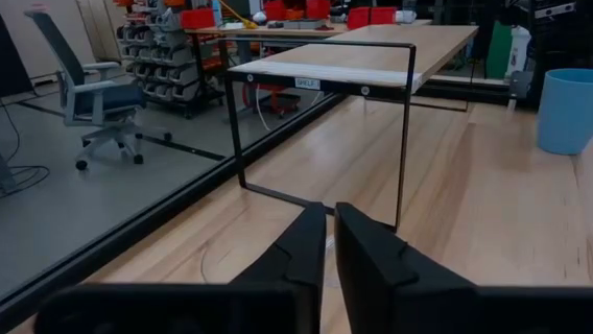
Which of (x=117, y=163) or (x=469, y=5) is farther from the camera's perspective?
(x=469, y=5)

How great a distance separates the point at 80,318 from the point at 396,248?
5.8cm

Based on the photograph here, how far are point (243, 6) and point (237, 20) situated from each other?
0.416m

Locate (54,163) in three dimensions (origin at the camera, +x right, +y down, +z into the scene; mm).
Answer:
(-1806, -28, 2539)

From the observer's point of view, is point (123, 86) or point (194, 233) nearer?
point (194, 233)

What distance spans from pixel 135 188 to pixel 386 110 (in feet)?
6.253

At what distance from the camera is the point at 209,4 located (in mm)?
2889

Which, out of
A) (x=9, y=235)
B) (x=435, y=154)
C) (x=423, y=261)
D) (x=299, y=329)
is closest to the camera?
(x=299, y=329)

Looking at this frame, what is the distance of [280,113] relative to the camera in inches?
113.08

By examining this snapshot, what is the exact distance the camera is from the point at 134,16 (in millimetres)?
3025

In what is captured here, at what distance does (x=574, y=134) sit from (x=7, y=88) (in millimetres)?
4693

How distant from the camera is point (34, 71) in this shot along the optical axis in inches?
149.53

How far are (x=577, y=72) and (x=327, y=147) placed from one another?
14.42 inches

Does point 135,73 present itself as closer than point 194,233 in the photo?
No

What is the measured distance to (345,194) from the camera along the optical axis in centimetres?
40.7

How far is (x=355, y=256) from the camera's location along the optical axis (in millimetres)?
84

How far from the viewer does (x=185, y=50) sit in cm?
296.0

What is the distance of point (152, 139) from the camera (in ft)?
9.093

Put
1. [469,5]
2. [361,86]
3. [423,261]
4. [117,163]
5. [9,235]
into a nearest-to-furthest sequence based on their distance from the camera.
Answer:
[423,261] → [361,86] → [9,235] → [117,163] → [469,5]

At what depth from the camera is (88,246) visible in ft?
1.072

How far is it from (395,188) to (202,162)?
2.116 metres

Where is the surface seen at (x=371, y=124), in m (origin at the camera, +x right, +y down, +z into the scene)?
(0.132, -0.075, 0.595)

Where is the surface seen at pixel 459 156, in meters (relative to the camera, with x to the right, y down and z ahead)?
(0.232, -0.016, 0.474)
